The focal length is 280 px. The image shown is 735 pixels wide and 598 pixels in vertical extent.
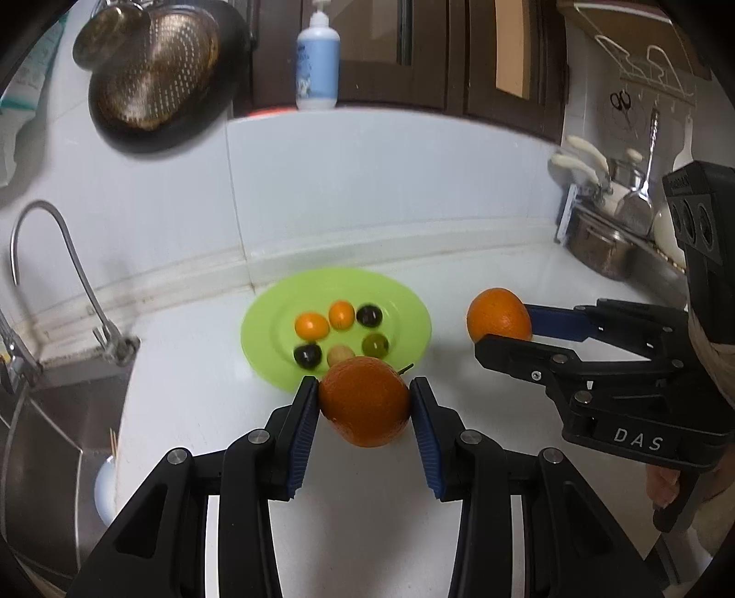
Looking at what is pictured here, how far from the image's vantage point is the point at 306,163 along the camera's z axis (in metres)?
0.34

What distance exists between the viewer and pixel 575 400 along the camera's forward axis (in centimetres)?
7.6

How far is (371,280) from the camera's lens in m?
0.39

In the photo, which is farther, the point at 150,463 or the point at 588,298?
the point at 588,298

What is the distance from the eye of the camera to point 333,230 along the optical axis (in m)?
0.42

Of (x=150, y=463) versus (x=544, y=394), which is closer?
(x=150, y=463)

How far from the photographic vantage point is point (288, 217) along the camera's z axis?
38.0 cm

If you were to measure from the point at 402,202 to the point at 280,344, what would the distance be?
291 millimetres

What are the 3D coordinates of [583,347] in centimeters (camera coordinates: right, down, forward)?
(31.0, 5.0, 31.1)

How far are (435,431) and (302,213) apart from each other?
1.215 ft

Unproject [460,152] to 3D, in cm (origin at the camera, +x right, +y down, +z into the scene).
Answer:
(16.2, -26.8, 40.2)

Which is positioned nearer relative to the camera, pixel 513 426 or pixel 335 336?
pixel 513 426

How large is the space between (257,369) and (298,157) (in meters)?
0.28

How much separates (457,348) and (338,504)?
21.4 cm

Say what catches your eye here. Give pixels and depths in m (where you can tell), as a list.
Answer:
- green plate [404,295]: 0.363 m
- stem [406,369]
- faucet [76,261]

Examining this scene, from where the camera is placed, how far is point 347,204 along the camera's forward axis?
1.317ft

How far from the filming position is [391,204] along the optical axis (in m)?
0.42

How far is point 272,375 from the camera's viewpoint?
0.845ft
